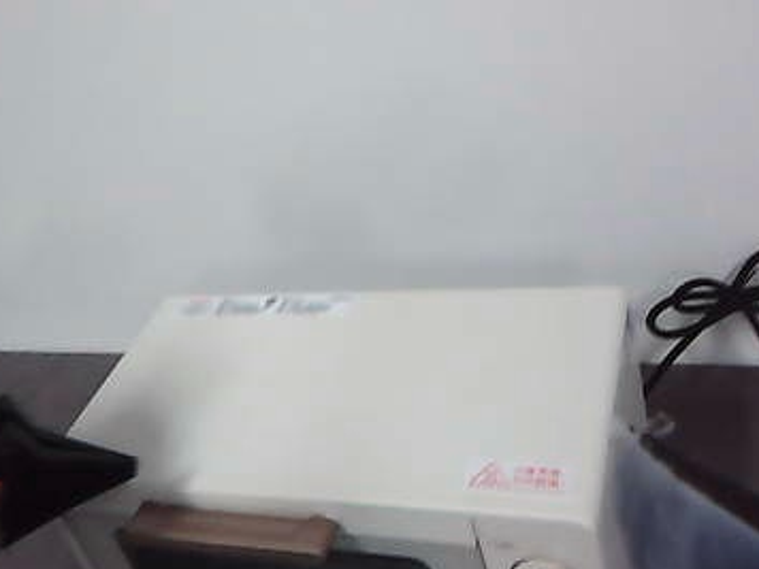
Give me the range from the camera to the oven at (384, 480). 54.4 centimetres
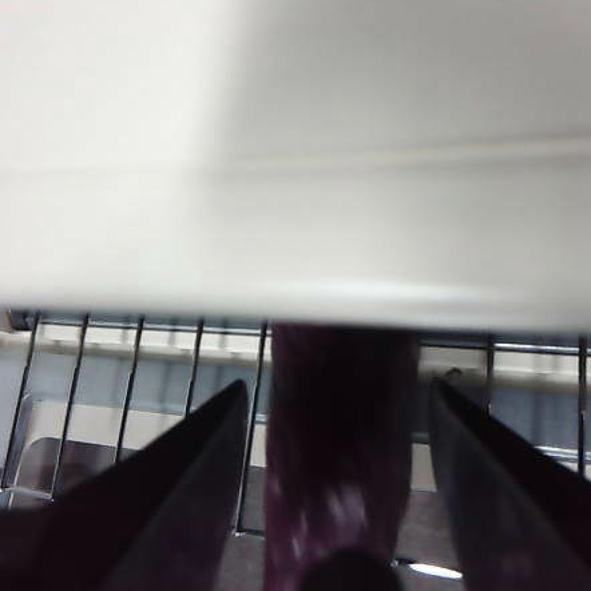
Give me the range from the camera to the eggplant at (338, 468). 12.8 centimetres
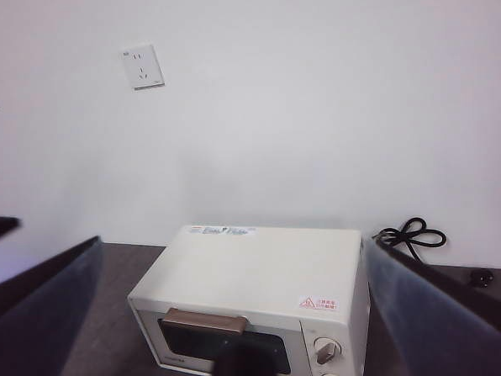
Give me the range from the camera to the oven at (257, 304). 55.1 centimetres
